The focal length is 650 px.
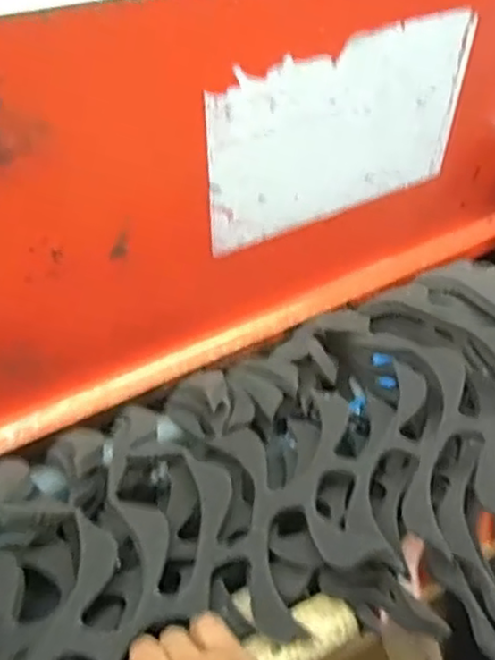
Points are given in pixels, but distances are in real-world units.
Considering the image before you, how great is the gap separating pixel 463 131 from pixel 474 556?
0.387 m

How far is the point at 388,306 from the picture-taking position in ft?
2.101

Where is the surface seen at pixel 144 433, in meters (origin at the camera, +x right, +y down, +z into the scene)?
(-0.081, 0.079, 0.550)

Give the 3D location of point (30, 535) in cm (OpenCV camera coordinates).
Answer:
(-15.6, 14.6, 52.5)

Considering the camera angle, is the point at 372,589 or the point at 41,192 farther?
the point at 372,589

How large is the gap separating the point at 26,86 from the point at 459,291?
438 mm

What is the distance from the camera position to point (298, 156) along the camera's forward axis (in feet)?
1.682

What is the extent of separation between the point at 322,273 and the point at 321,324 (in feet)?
0.175

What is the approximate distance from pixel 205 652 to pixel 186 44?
389mm

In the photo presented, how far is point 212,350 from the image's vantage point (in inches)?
23.97

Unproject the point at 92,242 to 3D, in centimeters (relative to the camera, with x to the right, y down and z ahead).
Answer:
(-11.0, -6.3, 47.4)

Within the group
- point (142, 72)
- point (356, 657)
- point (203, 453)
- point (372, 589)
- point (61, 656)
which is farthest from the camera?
point (356, 657)

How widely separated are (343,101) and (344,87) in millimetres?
13

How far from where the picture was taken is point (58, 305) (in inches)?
19.91

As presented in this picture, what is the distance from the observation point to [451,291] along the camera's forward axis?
25.05 inches

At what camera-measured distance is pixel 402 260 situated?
2.264ft

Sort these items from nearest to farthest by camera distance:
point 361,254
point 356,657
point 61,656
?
point 61,656, point 361,254, point 356,657

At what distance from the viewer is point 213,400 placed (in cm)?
56.4

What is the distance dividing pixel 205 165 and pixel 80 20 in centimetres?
14.4

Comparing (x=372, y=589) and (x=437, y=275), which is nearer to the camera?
(x=372, y=589)

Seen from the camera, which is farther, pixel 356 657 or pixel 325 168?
pixel 356 657

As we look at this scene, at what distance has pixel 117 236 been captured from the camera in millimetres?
481

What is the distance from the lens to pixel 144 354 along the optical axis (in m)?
0.592
